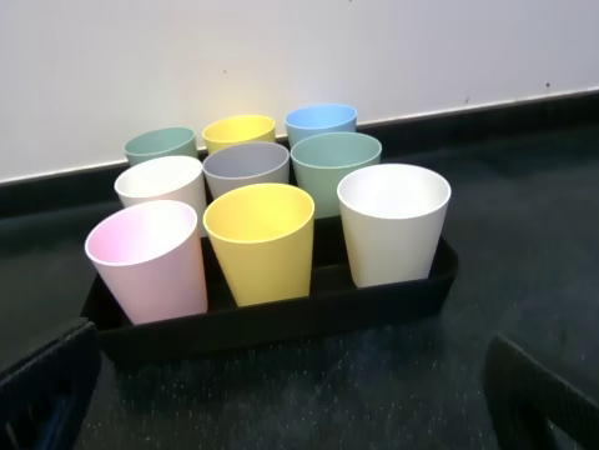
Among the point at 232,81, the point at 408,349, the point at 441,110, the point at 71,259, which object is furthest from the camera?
the point at 441,110

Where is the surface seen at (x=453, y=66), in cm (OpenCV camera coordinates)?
(18.3, -18.9, 49.7)

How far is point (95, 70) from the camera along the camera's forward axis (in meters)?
0.439

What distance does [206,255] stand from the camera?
32.4 cm

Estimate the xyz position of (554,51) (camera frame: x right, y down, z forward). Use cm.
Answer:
(30.6, -20.8, 50.8)

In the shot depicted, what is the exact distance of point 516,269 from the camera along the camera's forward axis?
1.095 feet

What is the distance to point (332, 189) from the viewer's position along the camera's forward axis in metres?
0.335

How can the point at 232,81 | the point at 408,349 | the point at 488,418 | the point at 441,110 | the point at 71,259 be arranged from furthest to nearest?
the point at 441,110 > the point at 232,81 > the point at 71,259 > the point at 408,349 > the point at 488,418

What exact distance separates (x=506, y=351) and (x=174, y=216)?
246 mm

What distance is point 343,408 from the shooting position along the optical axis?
24.5 cm

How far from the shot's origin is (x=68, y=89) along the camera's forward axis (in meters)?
0.444

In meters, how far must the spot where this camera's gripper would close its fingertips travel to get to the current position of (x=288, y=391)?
0.175

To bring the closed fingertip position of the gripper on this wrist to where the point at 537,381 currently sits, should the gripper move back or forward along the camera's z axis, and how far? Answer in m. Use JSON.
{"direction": "back", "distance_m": 0.022}

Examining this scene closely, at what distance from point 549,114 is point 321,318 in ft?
1.447

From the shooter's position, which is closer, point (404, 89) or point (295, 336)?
point (295, 336)

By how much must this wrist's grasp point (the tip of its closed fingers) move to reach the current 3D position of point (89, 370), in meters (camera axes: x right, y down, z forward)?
(-0.045, 0.000, -0.001)

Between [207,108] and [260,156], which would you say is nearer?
[260,156]

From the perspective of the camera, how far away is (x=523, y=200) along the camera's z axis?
41.3 cm

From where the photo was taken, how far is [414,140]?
1.699 ft

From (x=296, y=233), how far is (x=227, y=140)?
24.0 centimetres

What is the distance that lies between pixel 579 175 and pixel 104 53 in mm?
527

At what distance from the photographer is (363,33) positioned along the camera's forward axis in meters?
0.460

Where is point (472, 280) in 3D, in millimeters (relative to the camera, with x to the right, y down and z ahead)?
(135, 44, 328)

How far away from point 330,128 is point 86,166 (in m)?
0.312

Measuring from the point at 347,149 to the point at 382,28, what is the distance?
0.181 meters

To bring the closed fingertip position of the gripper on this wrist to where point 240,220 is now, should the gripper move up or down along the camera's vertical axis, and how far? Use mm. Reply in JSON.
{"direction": "up", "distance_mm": 39}

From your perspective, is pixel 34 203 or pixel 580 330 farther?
pixel 34 203
